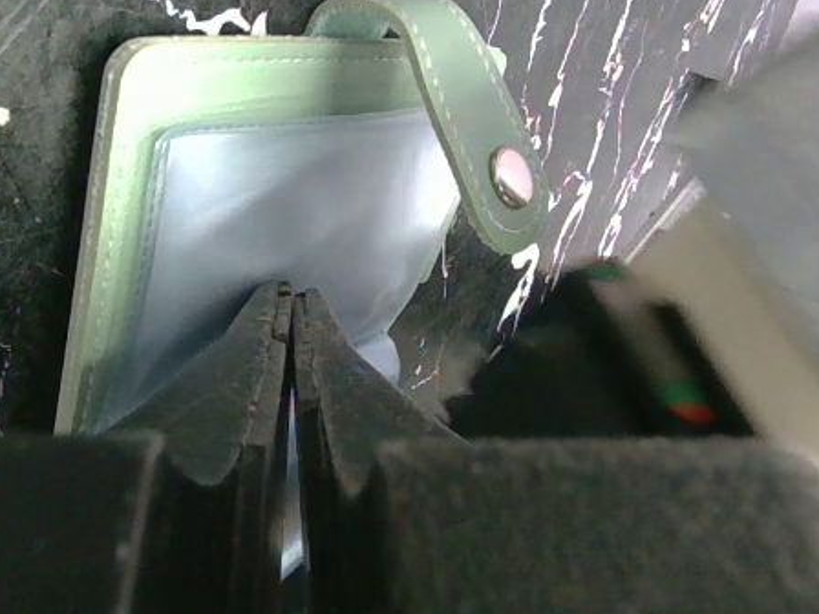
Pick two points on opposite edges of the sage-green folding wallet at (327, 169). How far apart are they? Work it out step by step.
Real size: about 6.9 cm
Edges: (81, 246), (519, 111)
Apparent size = sqrt((519 - 81)^2 + (246 - 111)^2) = 458 px
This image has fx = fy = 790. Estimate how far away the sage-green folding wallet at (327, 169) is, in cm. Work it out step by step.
Distance from the camera = focal length * real size / apparent size = 790 * 6.9 / 458 = 11.9 cm
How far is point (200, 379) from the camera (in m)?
0.097
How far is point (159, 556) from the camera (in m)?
0.041
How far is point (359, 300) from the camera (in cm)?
17.5
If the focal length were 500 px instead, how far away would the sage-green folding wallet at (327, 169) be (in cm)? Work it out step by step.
Distance from the camera = focal length * real size / apparent size = 500 * 6.9 / 458 = 7.5 cm
